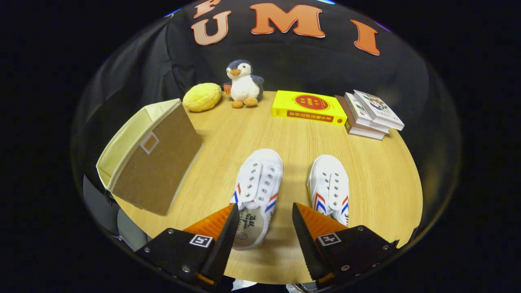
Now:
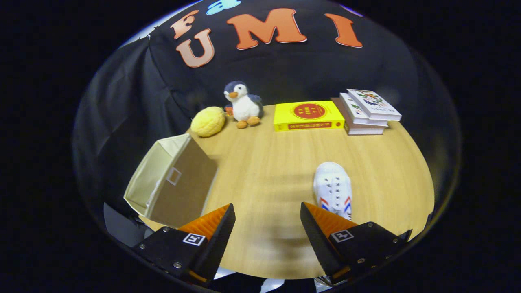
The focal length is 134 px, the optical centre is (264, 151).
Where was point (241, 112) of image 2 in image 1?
[240, 91]
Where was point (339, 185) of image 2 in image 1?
[337, 182]
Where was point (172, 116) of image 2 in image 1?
[167, 90]
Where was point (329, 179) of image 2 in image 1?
[327, 173]
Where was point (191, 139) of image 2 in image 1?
[179, 105]
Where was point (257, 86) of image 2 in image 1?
[262, 70]
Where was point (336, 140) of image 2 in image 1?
[335, 136]
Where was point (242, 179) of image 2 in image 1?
[227, 161]
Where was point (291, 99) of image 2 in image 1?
[294, 89]
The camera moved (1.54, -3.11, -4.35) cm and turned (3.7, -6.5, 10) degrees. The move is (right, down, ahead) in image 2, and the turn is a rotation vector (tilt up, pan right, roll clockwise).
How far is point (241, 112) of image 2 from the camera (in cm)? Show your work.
In image 1: (240, 91)
Lens distortion: too large to triangulate
Depth ≈ 51.3 cm
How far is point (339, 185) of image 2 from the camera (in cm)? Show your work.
In image 1: (337, 182)
Lens distortion: too large to triangulate
Depth ≈ 22.9 cm
